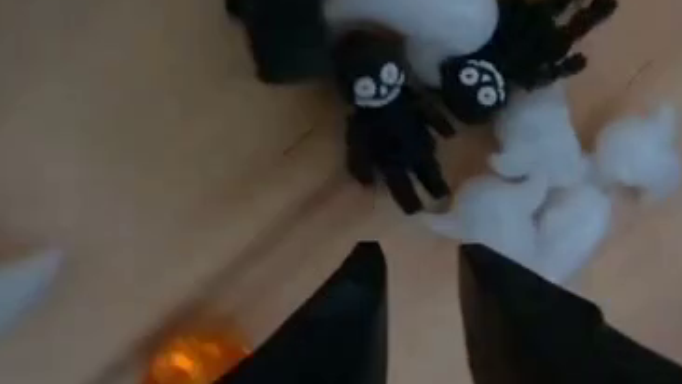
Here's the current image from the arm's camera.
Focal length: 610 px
<question>I'd like the distance from the camera to the orange pumpkin @ [187, 366]. Measure in inches. Format: JSON</question>
<answer>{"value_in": 4.8}</answer>
<question>Find the difference in distance from the camera, point [310, 168] versus point [511, 315]. Measure in inches. Format: JSON</question>
<answer>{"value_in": 1.6}</answer>
<question>What's the spatial distance between the orange pumpkin @ [187, 366] and point [518, 27]? Measure in inches. Format: JSON</question>
<answer>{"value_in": 3.6}</answer>
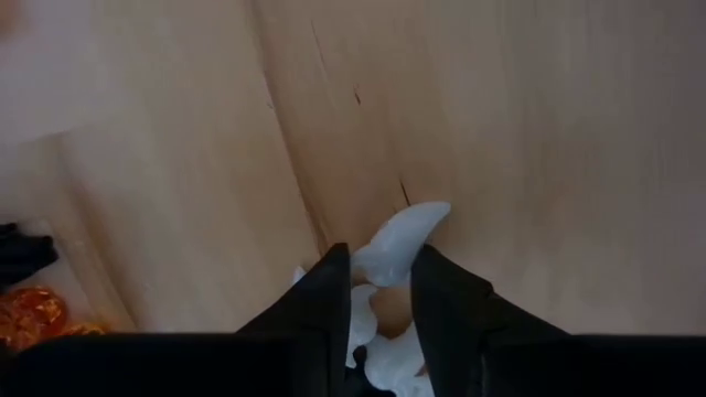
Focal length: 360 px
<question>I'd like the distance from the camera to the white trinket @ [398, 238]. Measure in inches. Format: JSON</question>
<answer>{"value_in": 4.2}</answer>
<question>Find the difference in distance from the camera, point [250, 311] versus point [442, 301]. Measure in inches. Format: JSON</question>
<answer>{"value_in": 1.8}</answer>
<question>What's the spatial distance between the white trinket @ [398, 238] and point [474, 55]? Measure in inches. Format: JSON</question>
<answer>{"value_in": 2.2}</answer>
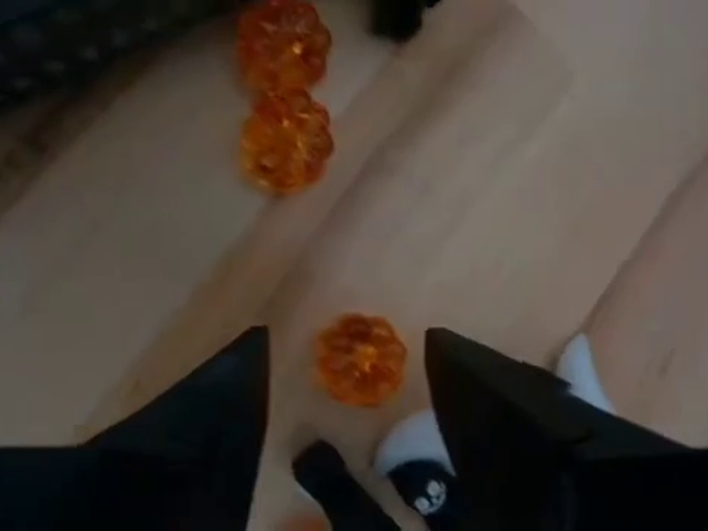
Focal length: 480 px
<question>I'd like the distance from the camera to the white ghost @ [418, 441]. Measure in inches. Format: JSON</question>
<answer>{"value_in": 4.9}</answer>
<question>Find the difference in distance from the camera, point [447, 217] versus point [114, 239]. Measure in inches. Format: JSON</question>
<answer>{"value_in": 1.0}</answer>
<question>What's the spatial distance between the orange pumpkin @ [360, 359] and the white ghost @ [418, 441]? Measure in inches. Format: JSON</question>
<answer>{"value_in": 1.1}</answer>
